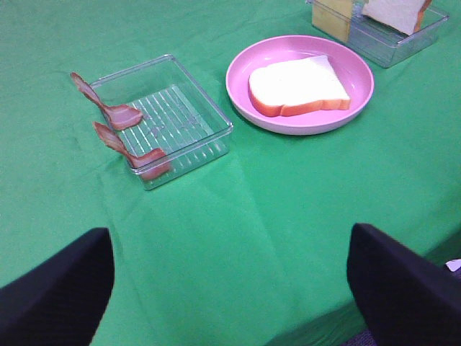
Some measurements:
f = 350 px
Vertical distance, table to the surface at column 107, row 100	1.8 centimeters
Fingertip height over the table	24.2 centimeters
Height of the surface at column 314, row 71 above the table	2.8 centimeters
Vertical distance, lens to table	35.4 centimeters
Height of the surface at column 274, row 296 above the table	0.0 centimeters
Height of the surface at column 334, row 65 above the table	1.5 centimeters
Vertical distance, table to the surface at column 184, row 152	4.4 centimeters
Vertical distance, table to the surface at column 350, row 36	1.8 centimeters
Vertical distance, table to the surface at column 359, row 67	2.6 centimeters
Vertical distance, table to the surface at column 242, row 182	0.0 centimeters
